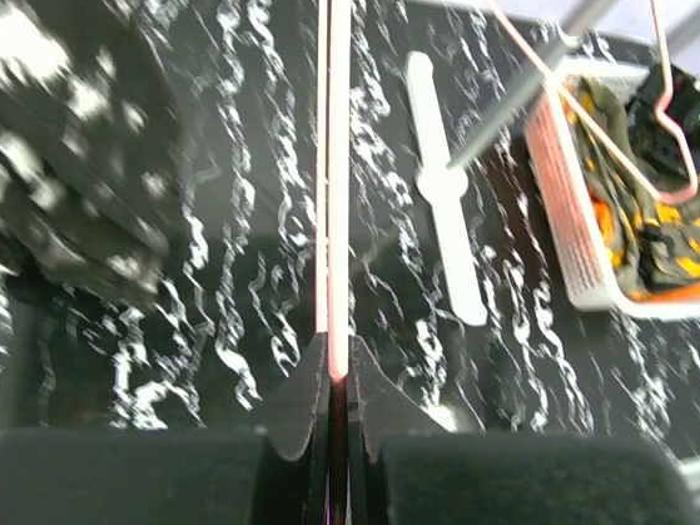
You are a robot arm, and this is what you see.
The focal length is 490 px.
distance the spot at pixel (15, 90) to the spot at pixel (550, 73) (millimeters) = 402
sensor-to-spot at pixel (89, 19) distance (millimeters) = 319
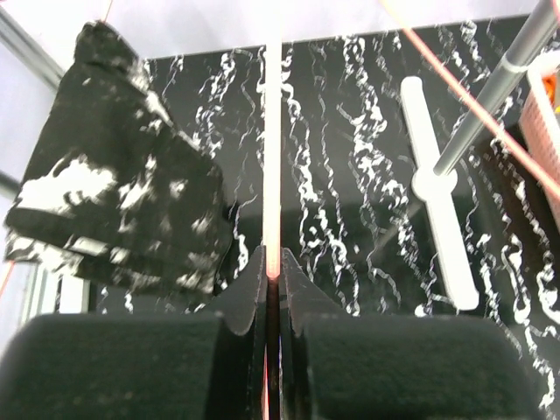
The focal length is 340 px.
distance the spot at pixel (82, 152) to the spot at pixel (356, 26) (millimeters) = 542
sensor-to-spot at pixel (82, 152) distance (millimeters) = 300
